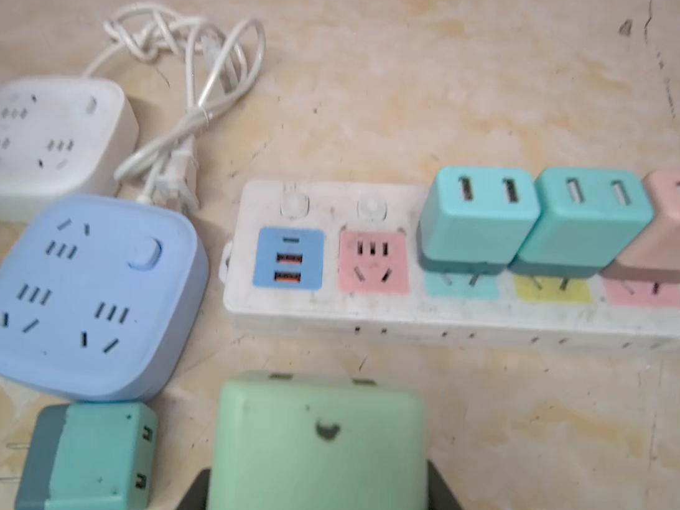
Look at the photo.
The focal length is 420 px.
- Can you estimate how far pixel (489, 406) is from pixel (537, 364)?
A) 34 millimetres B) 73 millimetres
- A
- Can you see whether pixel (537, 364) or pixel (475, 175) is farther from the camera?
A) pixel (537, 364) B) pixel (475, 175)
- A
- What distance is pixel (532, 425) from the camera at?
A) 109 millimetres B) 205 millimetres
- B
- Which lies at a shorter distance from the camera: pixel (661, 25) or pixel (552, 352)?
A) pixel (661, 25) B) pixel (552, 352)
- B
